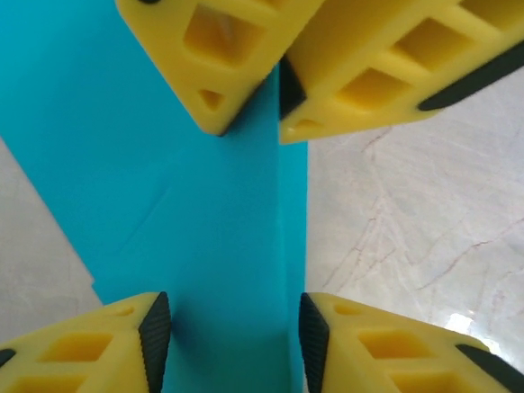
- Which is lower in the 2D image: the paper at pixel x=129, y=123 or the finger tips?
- the finger tips
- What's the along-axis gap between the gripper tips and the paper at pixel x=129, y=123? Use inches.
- 1.8 inches
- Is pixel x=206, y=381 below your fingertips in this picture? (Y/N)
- Y
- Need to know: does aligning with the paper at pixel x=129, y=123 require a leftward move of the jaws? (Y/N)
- Y
